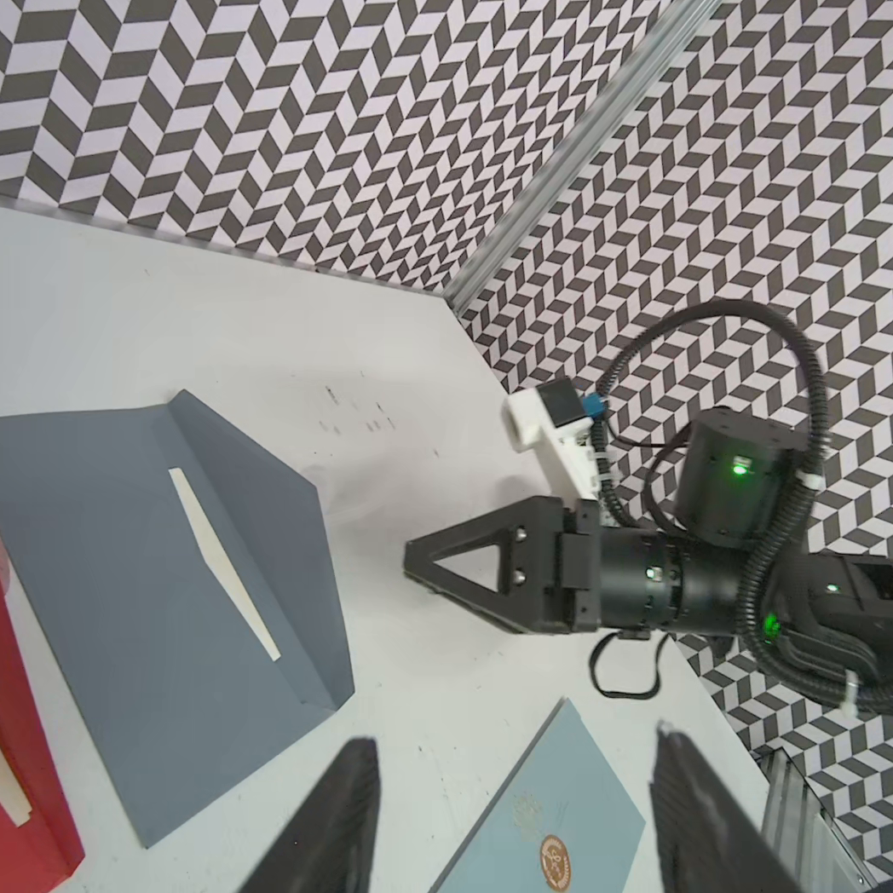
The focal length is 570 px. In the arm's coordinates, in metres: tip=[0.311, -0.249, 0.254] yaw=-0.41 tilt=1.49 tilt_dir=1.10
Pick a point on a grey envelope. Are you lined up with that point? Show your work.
Grey envelope: pixel (152, 583)
Spot straight below the gripper: below the picture
Error right in the picture ≈ -0.049 m
Error up in the picture ≈ 0.171 m
Picture right, in the arm's axes = (cos(yaw), sin(yaw)) = (cos(-0.41), sin(-0.41)) = (0.917, -0.399)
Picture up, in the arm's axes = (-sin(yaw), cos(yaw)) = (0.399, 0.917)
Move = error right * picture right + error up * picture up = -0.049 * (0.917, -0.399) + 0.171 * (0.399, 0.917) = (0.023, 0.176) m
New position = tip + move = (0.311, -0.249) + (0.023, 0.176) = (0.334, -0.073) m
Length of the move = sqrt(0.023^2 + 0.176^2) = 0.177 m
Lined up (within 0.02 m)? 0.177 >= 0.02, so no
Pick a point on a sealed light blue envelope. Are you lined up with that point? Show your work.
Sealed light blue envelope: pixel (551, 814)
Spot straight below the gripper: below the picture
Error right in the picture ≈ 0.254 m
Error up in the picture ≈ 0.152 m
Picture right, in the arm's axes = (cos(yaw), sin(yaw)) = (cos(-0.41), sin(-0.41)) = (0.917, -0.399)
Picture up, in the arm's axes = (-sin(yaw), cos(yaw)) = (0.399, 0.917)
Move = error right * picture right + error up * picture up = 0.254 * (0.917, -0.399) + 0.152 * (0.399, 0.917) = (0.294, 0.038) m
New position = tip + move = (0.311, -0.249) + (0.294, 0.038) = (0.605, -0.211) m
Length of the move = sqrt(0.294^2 + 0.038^2) = 0.296 m
Lined up (within 0.02 m)? 0.296 >= 0.02, so no
